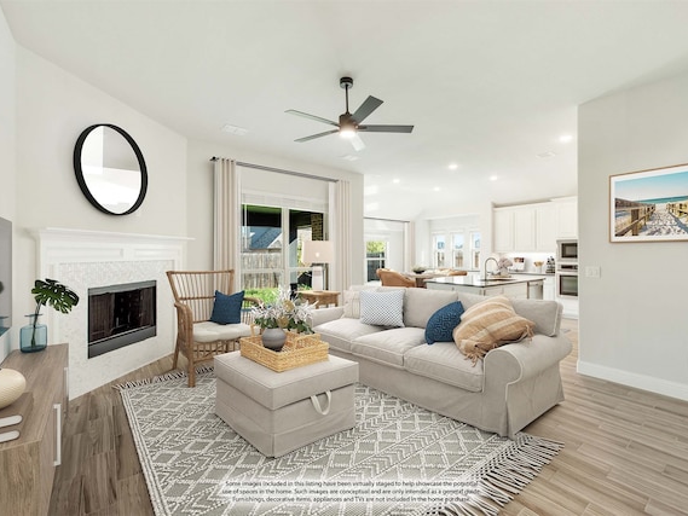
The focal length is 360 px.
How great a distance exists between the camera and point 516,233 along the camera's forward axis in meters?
7.81

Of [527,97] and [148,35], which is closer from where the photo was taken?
[148,35]

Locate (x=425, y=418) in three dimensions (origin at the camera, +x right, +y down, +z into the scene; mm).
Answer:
(597, 1178, 2598)

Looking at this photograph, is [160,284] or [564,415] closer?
[564,415]

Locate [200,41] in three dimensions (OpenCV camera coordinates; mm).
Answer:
(-1026, -1549, 2580)

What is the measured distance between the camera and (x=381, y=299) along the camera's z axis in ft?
12.1

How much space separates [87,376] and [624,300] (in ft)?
16.3

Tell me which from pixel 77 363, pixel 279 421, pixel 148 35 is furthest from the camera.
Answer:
pixel 77 363

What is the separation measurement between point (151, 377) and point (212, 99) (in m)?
2.78

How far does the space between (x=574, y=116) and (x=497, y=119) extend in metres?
0.81

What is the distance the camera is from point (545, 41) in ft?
8.22

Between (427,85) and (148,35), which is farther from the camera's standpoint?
(427,85)

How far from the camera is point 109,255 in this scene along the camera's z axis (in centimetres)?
349

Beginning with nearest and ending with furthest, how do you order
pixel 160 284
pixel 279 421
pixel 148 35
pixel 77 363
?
pixel 279 421, pixel 148 35, pixel 77 363, pixel 160 284

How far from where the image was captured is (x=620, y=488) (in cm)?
182

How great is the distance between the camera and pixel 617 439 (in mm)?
2288

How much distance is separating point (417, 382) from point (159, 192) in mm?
3502

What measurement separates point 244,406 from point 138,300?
90.2 inches

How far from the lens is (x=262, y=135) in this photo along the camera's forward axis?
4.53 metres

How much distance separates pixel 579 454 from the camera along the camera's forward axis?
6.93 ft

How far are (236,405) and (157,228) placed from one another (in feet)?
8.50

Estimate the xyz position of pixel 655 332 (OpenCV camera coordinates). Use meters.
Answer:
(2.76, 0.66, 3.09)

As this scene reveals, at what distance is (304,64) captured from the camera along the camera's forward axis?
285 centimetres
